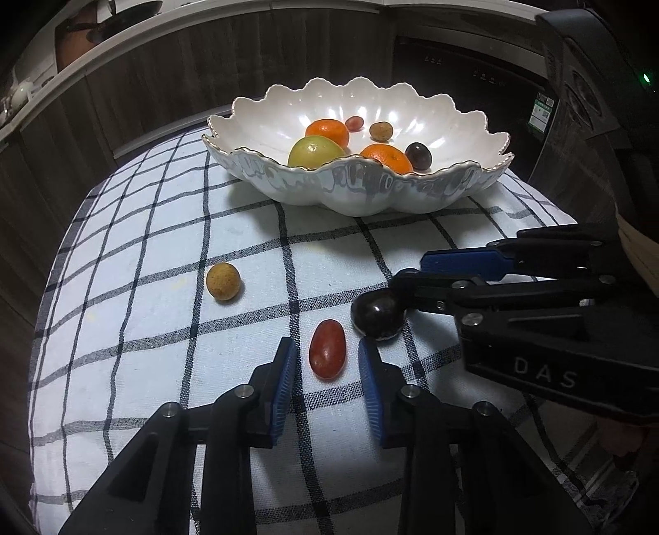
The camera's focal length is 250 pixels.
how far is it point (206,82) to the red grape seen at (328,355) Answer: 83.3 centimeters
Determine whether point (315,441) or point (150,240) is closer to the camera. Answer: point (315,441)
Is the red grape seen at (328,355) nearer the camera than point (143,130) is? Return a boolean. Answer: true
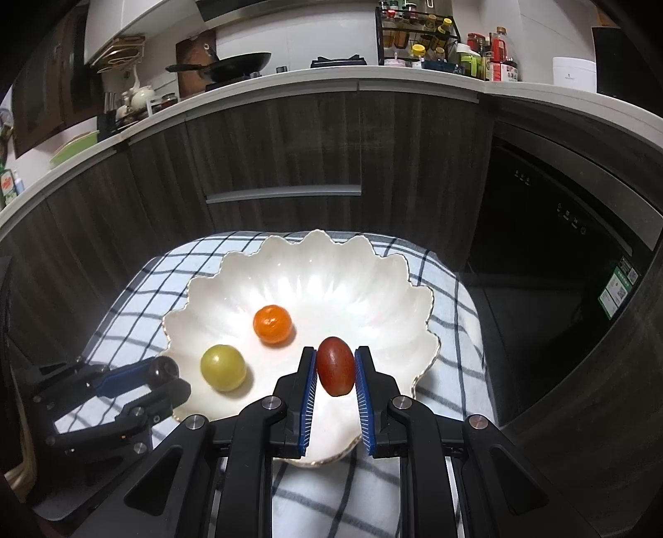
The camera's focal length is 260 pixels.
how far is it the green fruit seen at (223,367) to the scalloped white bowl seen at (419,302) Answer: 20.0 centimeters
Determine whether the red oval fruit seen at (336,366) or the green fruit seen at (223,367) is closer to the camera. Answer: the red oval fruit
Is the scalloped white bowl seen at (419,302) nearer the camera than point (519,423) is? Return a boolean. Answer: true
